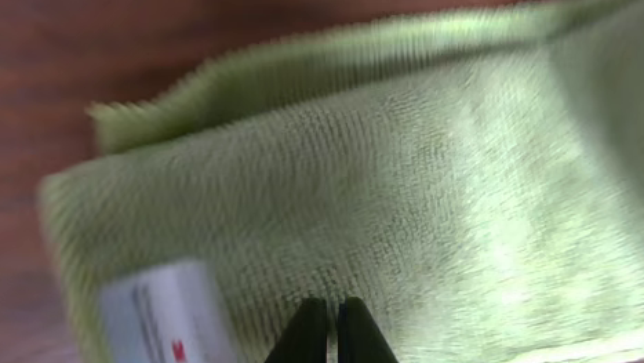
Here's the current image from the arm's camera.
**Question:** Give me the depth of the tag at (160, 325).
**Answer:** I'd estimate 3.7 in.

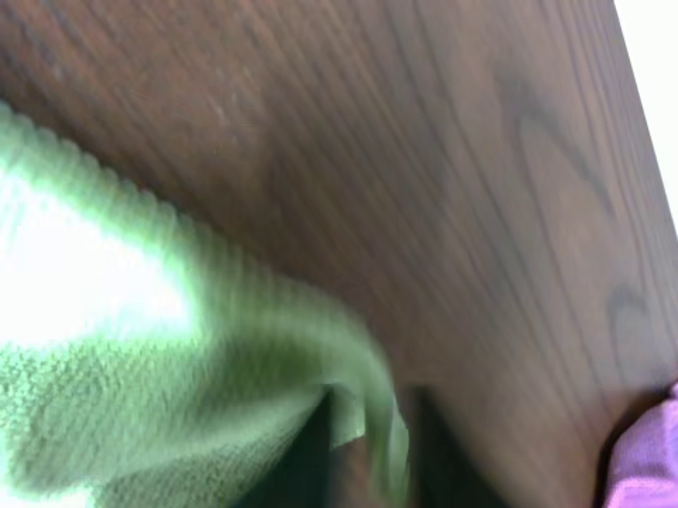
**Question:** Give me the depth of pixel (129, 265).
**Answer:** I'd estimate 4.0 in.

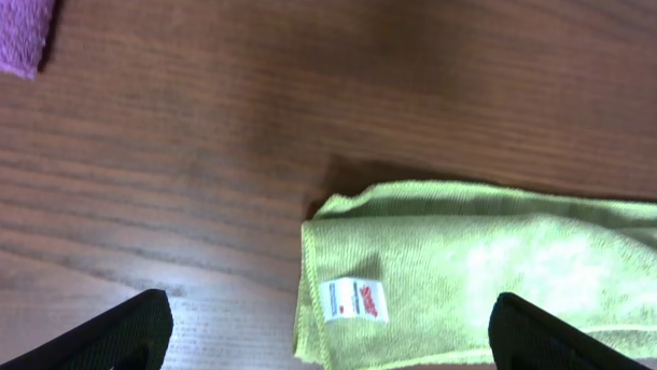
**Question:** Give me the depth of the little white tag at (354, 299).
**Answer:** I'd estimate 7.4 in.

